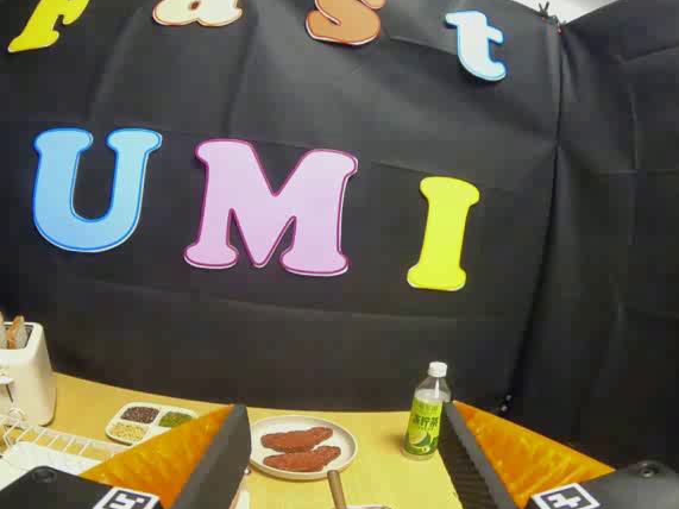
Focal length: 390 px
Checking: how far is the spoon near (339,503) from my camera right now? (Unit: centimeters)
32.6 centimeters
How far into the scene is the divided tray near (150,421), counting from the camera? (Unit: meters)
0.577 meters
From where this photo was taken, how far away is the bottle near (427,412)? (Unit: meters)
0.549 meters
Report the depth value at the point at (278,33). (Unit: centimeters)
75.0 centimeters
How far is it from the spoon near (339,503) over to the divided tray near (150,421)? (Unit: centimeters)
42.3 centimeters
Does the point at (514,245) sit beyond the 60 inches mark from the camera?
No
